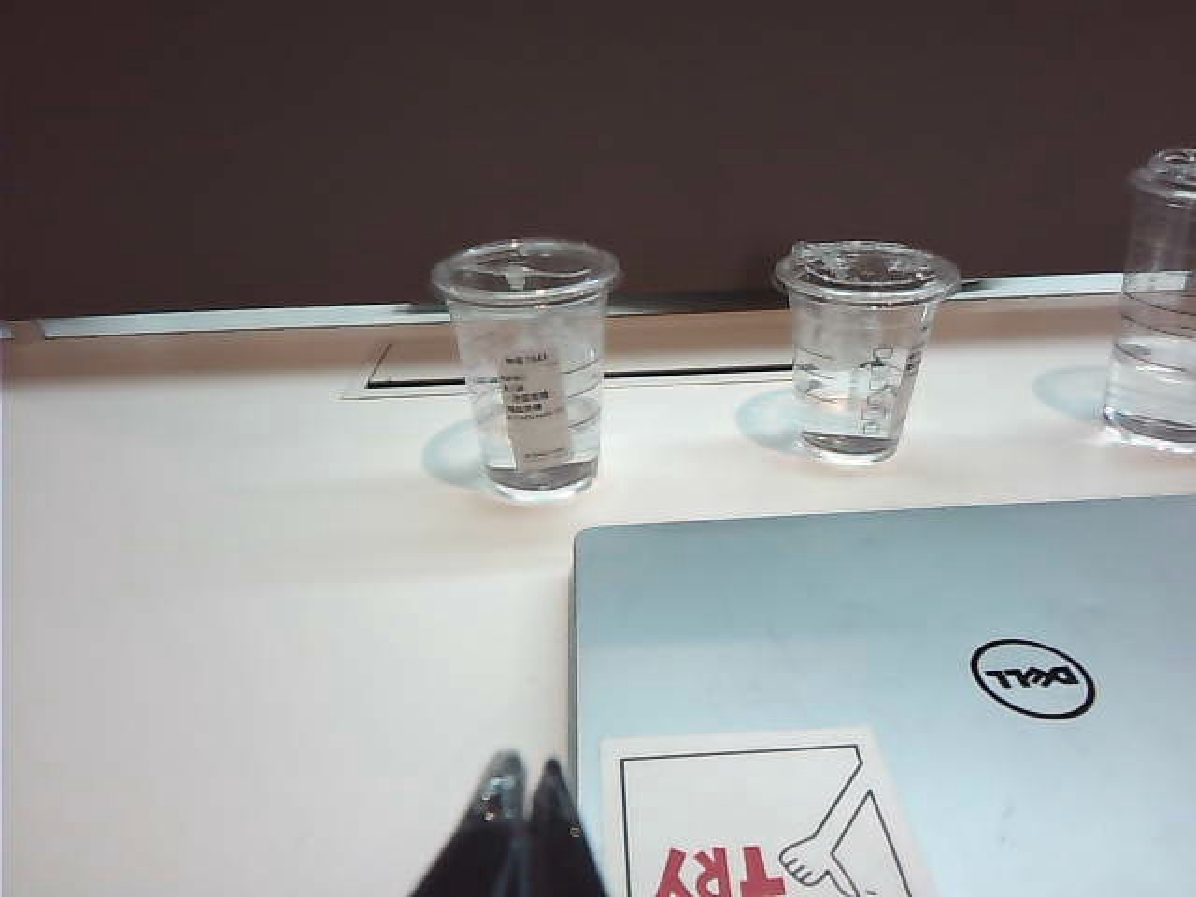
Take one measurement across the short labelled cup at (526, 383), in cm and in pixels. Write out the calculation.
Real span ≈ 14.0 cm
Opposite edges: (526, 240), (526, 499)
Apparent span = 499 - 240 = 259 px
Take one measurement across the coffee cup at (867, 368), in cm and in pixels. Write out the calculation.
Real span ≈ 12.7 cm
Opposite edges: (867, 242), (867, 464)
Apparent span = 464 - 242 = 222 px
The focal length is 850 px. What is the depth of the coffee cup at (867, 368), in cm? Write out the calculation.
Distance from the camera = focal length · real span / apparent span = 850 · 12.7 / 222 = 48.6 cm
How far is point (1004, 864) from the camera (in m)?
0.242
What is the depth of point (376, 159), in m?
0.650
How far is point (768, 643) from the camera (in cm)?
32.5
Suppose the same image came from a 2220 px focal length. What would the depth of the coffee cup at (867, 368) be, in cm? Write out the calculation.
Distance from the camera = focal length · real span / apparent span = 2220 · 12.7 / 222 = 127.0 cm
